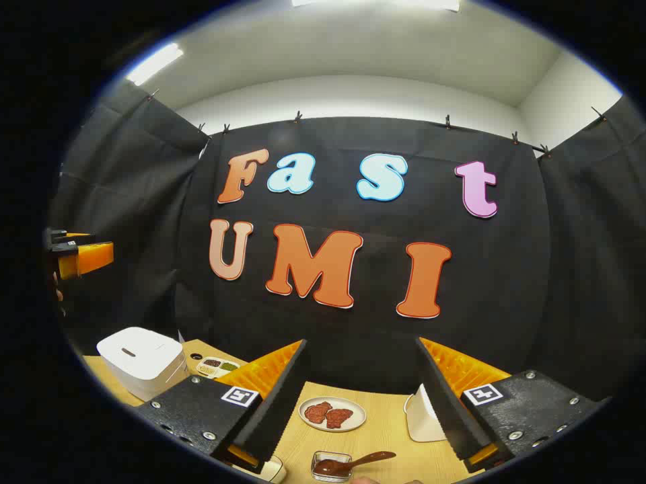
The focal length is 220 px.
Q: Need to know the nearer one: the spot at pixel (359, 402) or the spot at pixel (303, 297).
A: The spot at pixel (359, 402), it seems.
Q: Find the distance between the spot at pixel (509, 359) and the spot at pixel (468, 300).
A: My estimate is 14.9 inches.
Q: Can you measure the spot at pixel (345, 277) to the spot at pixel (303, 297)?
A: Straight line: 7.4 inches.
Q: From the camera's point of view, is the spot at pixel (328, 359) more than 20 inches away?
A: yes
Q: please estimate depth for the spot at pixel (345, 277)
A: The depth is 30.0 inches.
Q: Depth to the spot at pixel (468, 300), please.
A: Around 24.1 inches.
